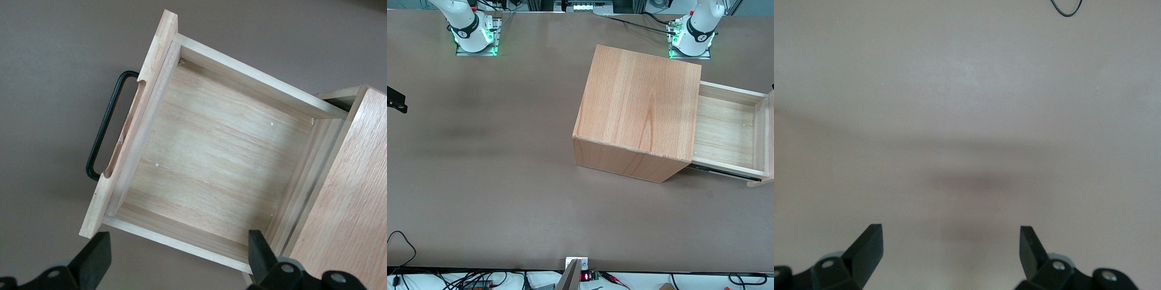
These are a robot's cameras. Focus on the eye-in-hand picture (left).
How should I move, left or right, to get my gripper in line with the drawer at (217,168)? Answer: right
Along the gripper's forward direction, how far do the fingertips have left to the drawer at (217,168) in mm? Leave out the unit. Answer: 237
